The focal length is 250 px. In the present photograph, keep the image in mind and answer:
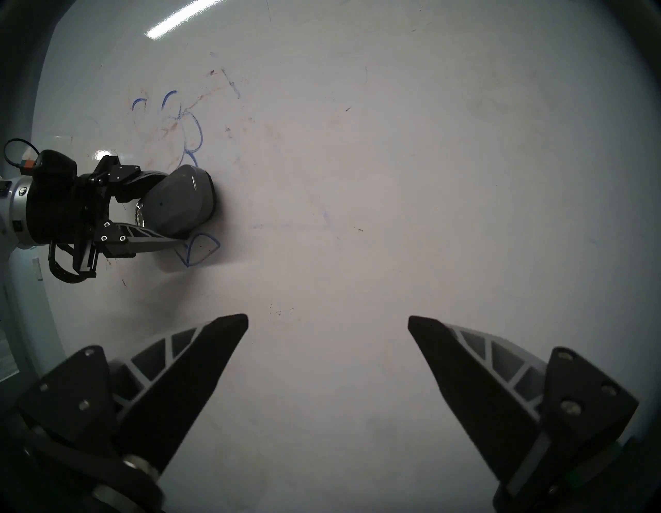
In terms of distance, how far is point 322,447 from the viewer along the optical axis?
0.284 m

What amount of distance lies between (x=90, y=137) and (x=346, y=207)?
426 millimetres

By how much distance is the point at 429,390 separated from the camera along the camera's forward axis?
231mm

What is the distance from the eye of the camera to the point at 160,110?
26.9 cm

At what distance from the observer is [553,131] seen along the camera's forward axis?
0.164 m

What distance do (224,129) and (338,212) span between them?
0.488 feet

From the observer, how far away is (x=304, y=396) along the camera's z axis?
0.277 m

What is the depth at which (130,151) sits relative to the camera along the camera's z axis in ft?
0.965

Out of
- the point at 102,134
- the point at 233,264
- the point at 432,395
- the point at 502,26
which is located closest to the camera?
the point at 502,26

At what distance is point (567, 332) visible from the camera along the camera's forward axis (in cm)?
18.3

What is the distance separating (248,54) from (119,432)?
0.301 m

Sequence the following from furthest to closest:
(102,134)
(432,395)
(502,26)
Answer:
1. (102,134)
2. (432,395)
3. (502,26)

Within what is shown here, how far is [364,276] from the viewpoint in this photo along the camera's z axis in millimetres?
232

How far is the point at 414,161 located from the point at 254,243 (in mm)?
172

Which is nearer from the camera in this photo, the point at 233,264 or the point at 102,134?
the point at 233,264

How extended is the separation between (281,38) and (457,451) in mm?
461

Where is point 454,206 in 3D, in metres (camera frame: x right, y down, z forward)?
(0.104, -0.036, 0.199)

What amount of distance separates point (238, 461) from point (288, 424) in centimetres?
15.1

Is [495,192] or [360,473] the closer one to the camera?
[495,192]

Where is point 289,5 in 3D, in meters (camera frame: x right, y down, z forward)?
(-0.036, -0.239, 0.205)

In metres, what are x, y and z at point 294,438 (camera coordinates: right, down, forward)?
(-0.042, 0.239, 0.295)

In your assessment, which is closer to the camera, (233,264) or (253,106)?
(253,106)

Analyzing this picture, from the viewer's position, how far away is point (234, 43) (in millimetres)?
228
